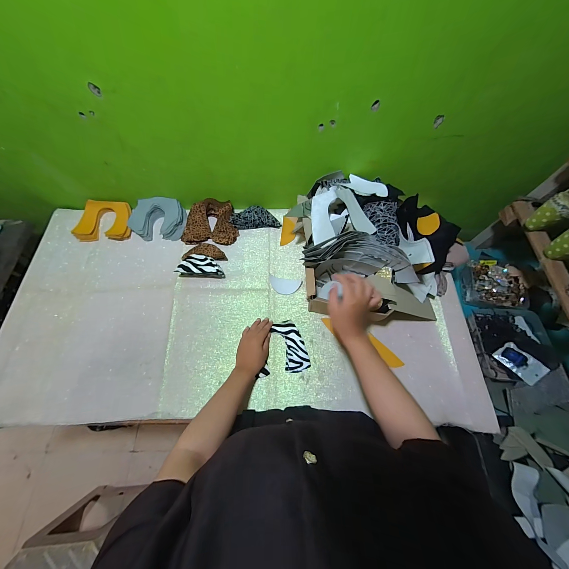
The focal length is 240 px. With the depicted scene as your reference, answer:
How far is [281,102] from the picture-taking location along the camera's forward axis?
489 millimetres

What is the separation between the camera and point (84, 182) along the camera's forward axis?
672 mm

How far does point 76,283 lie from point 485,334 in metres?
1.162

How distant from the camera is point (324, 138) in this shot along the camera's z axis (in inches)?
21.59

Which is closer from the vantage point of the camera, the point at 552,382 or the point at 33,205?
the point at 552,382

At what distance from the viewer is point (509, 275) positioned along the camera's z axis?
0.740 meters

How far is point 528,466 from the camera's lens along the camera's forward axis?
1.880 feet

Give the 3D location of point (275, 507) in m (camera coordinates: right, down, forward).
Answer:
(-0.008, 0.187, 0.201)

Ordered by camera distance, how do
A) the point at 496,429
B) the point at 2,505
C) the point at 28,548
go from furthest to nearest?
the point at 2,505
the point at 28,548
the point at 496,429

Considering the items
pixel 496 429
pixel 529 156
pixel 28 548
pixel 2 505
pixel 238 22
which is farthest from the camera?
pixel 2 505

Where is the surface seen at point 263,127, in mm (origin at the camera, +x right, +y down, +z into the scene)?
(-47, -352, 536)

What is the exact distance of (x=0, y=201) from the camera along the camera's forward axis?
0.727 meters

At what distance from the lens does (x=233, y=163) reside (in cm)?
62.8

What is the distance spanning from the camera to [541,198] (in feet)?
2.074

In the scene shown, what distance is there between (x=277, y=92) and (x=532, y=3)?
40.3 centimetres

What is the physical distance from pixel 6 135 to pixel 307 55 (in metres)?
0.698

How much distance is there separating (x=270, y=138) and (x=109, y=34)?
1.018ft

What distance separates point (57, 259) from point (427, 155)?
3.423 feet

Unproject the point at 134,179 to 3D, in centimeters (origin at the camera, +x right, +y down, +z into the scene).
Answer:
(-41.6, -29.2, 66.3)

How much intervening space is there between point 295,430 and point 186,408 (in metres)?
0.366

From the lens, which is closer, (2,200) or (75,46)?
(75,46)

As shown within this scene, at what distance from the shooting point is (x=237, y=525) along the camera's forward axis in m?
0.189

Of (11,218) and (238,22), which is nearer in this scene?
(238,22)
